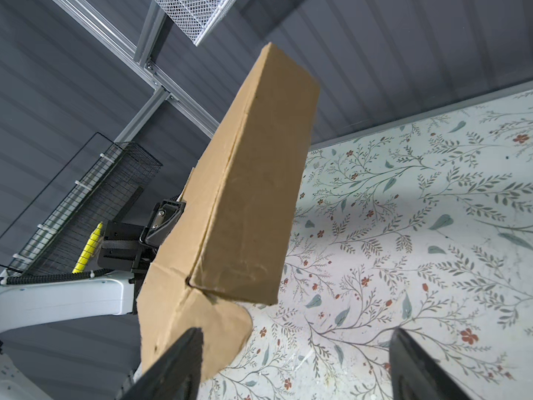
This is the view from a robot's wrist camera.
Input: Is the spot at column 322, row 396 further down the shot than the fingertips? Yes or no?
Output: yes
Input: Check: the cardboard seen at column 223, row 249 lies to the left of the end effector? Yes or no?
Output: yes
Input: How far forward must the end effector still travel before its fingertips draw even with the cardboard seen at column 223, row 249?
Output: 4.8 cm
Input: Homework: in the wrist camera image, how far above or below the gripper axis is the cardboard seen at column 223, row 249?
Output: 0.3 cm up
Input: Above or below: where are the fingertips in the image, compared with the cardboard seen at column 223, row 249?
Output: below
